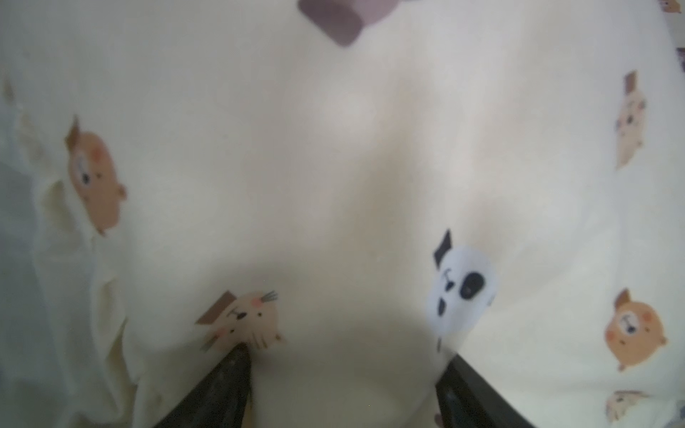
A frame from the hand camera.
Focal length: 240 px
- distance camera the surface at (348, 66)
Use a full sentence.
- From where the picture was taken, the surface at (348, 66) is about 2.5 inches away.
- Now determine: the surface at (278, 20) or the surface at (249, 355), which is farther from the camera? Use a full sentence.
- Measured from the camera, the farther of the surface at (278, 20) and the surface at (249, 355) is the surface at (249, 355).
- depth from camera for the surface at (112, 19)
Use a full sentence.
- The photo places the surface at (112, 19) at a depth of 2.7 inches.
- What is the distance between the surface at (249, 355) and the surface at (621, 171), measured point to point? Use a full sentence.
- The surface at (249, 355) and the surface at (621, 171) are 5.8 inches apart.
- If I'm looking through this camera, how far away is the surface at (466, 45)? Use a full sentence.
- The camera depth at the surface at (466, 45) is 2.5 inches.
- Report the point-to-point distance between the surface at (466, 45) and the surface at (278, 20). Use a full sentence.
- The direct distance between the surface at (466, 45) and the surface at (278, 20) works out to 2.0 inches.
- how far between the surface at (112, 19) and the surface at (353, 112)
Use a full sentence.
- Taking depth into account, the surface at (112, 19) and the surface at (353, 112) are 2.9 inches apart.
